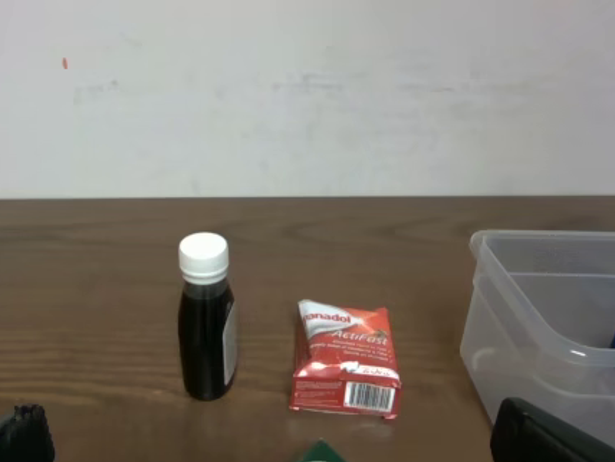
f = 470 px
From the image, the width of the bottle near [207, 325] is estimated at 0.04 m.
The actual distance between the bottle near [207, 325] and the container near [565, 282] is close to 0.24 m.
